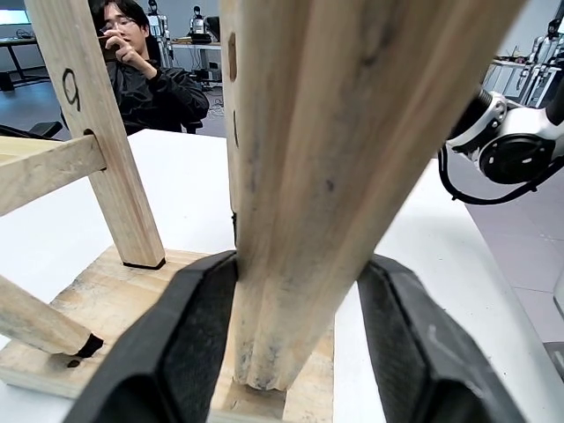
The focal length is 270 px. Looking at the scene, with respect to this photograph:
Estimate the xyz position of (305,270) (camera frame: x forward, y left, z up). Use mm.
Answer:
(81, -5, -12)

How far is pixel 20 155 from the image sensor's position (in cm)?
14.7

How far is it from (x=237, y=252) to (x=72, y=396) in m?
0.20

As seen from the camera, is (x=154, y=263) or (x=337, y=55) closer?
(x=337, y=55)

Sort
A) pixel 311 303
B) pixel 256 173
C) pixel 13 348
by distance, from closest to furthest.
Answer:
pixel 256 173 < pixel 311 303 < pixel 13 348

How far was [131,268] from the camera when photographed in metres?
0.27

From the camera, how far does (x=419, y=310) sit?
61mm

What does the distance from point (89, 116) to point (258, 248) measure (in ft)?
0.65

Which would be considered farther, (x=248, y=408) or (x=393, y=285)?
(x=248, y=408)

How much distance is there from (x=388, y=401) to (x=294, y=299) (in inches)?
1.55

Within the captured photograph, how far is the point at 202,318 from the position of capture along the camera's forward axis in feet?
0.22

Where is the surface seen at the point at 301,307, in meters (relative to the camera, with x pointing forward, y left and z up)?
(0.096, -0.004, -0.027)

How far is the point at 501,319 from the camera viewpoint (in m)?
0.27

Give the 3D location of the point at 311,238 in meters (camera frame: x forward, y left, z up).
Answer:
(0.072, -0.006, -0.002)

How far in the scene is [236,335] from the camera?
4.95 inches

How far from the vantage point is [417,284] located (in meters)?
0.07

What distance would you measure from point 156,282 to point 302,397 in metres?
0.17

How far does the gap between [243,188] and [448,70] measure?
0.157ft

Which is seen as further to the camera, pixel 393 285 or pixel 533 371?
pixel 533 371

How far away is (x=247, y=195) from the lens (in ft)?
0.23

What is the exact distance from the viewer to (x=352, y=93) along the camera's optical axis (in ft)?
0.15

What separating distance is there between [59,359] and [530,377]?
0.37 metres

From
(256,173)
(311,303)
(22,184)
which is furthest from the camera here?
(22,184)
